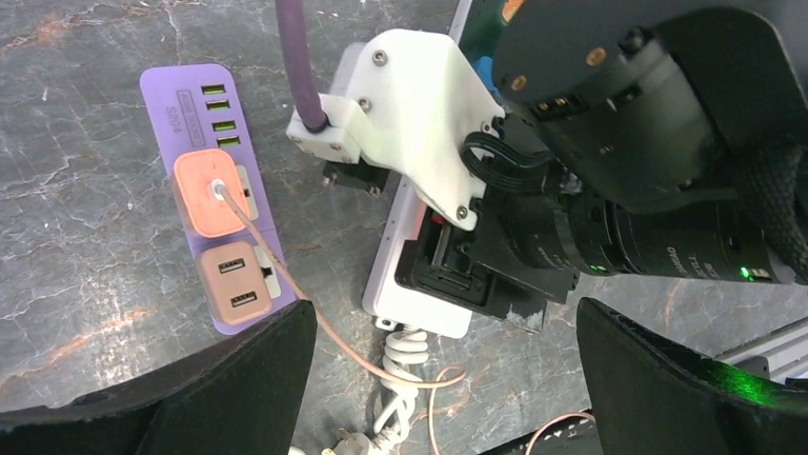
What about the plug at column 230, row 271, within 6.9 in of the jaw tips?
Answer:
Yes
